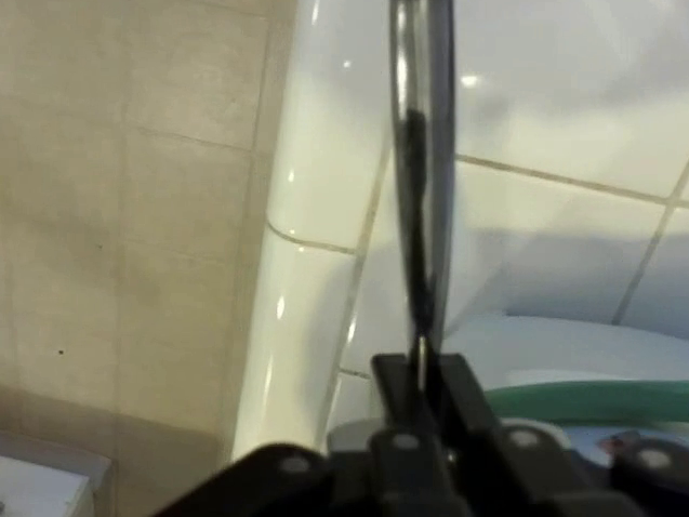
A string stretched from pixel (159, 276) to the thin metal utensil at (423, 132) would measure 1435 mm.
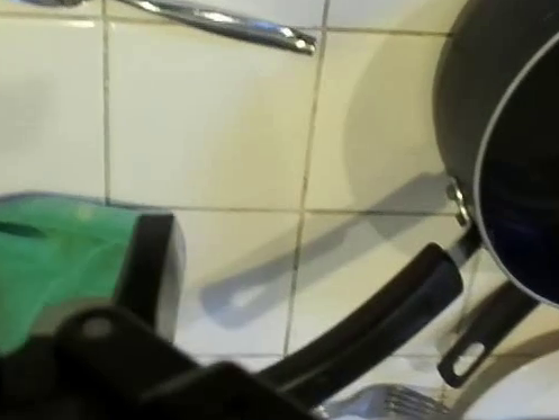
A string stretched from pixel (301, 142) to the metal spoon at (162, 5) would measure 110 mm.
